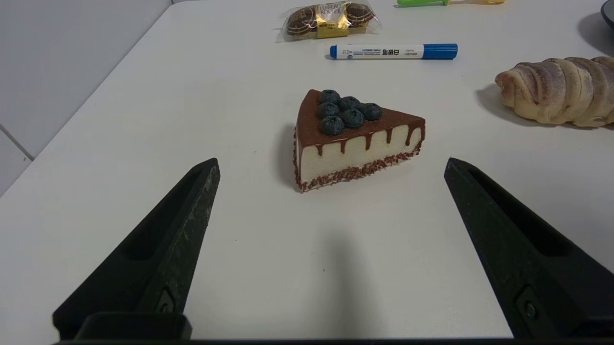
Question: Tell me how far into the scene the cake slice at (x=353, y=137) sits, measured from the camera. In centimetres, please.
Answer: About 25.2 cm from the camera.

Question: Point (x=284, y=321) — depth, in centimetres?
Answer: Maybe 20.6 cm.

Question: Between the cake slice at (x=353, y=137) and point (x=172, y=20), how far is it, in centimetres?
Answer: Best guess: 50.9 cm.

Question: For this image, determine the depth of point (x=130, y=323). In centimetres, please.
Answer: Approximately 6.4 cm.

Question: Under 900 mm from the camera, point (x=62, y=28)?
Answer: yep

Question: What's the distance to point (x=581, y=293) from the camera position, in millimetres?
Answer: It's 71 mm away.

